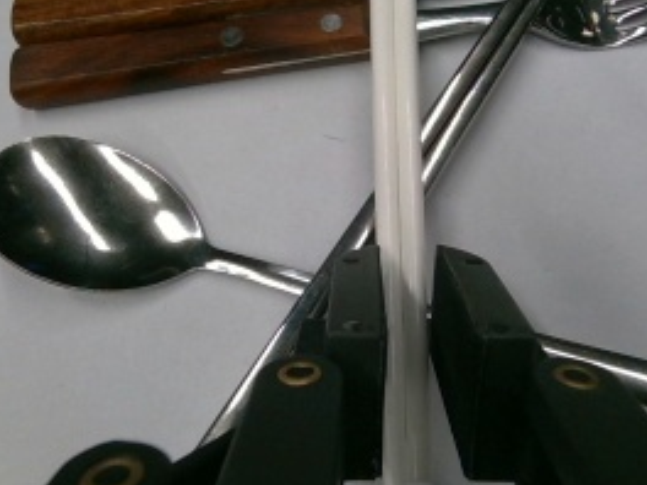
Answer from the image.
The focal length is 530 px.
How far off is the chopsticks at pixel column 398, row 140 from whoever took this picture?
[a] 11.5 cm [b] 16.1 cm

a

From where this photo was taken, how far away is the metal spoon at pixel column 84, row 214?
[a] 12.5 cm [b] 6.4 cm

a

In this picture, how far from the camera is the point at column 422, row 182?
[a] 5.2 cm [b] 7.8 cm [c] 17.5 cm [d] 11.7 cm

d

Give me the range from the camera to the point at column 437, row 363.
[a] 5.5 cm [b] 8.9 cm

b

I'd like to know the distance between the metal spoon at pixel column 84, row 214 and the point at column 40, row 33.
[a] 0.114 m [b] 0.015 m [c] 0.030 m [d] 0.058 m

d

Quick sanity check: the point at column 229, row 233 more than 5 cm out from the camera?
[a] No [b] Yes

b

